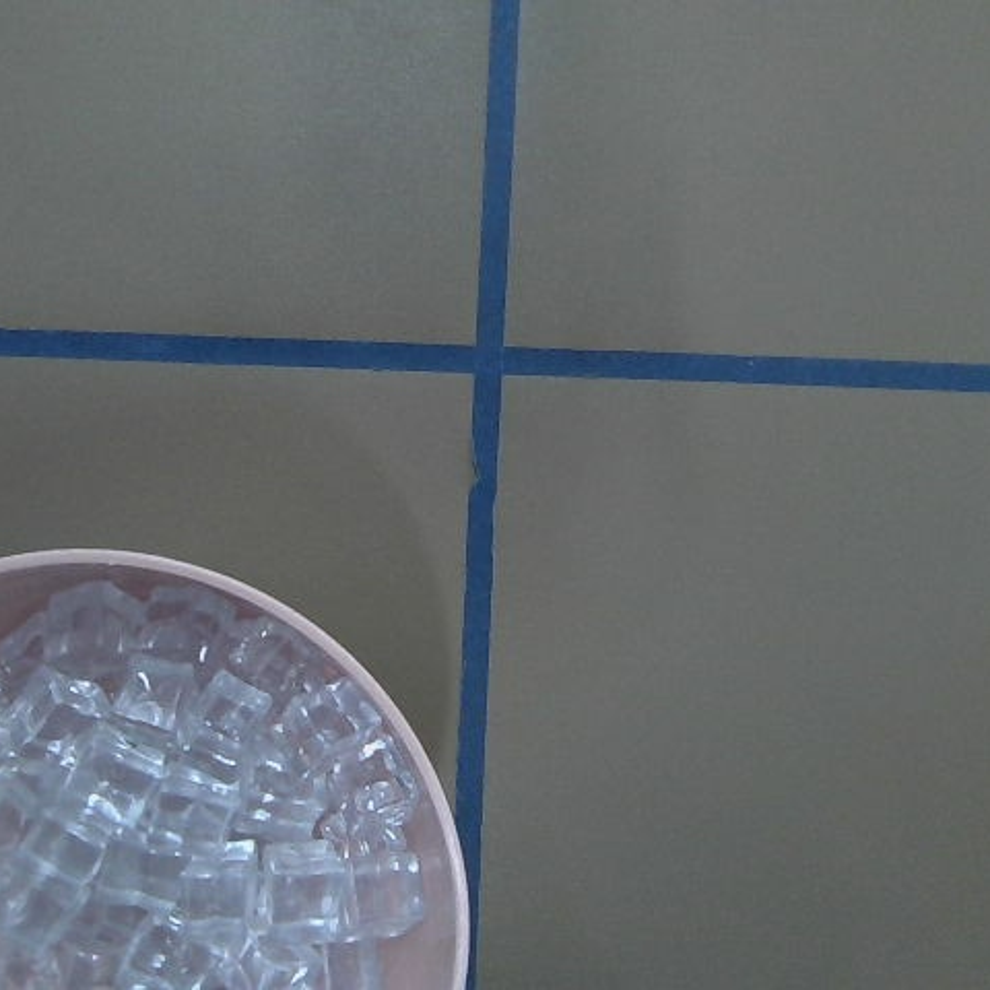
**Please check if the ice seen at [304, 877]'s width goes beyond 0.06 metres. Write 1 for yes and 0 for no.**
0

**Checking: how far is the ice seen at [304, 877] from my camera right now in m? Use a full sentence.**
The estimated depth of the ice seen at [304, 877] from the camera is 0.286 metres.

